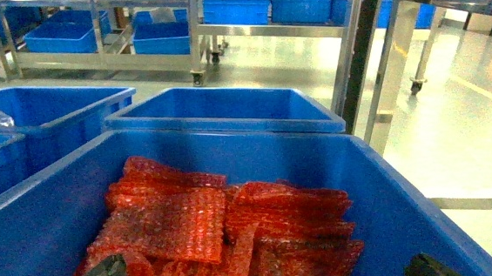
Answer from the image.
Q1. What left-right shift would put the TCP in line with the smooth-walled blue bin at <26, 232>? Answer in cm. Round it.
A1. left: 18

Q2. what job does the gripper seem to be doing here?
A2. probably bin picking of red mesh-like packs

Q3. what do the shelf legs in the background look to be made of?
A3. metal

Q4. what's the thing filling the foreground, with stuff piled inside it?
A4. a blue bin

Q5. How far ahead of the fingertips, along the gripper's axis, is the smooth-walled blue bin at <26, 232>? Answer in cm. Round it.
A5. 16

